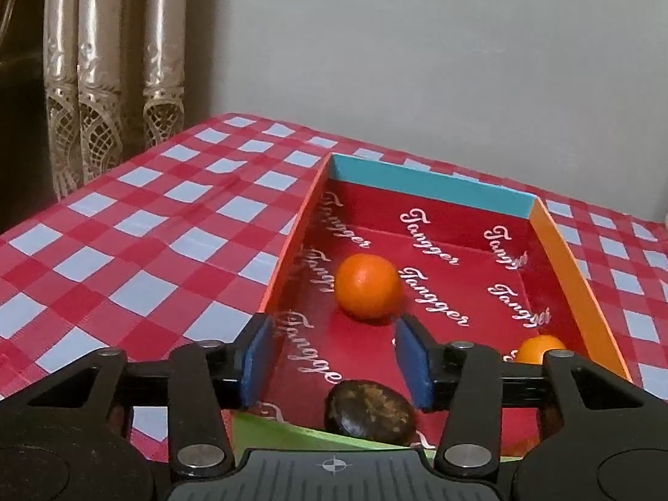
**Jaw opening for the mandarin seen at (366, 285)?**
Roughly 38 mm.

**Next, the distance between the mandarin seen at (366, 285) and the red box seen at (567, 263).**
Roughly 126 mm.

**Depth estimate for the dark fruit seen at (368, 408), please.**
Roughly 173 mm.

